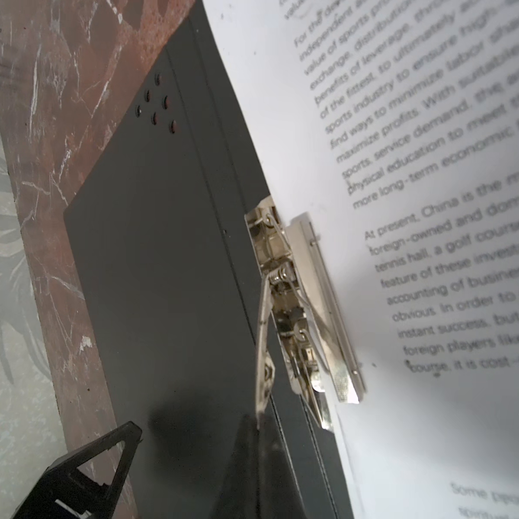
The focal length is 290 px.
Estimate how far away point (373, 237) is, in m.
0.102
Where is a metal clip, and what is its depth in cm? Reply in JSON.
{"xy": [300, 303], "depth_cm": 12.3}
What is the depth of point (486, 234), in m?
0.082
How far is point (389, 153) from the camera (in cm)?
9.5
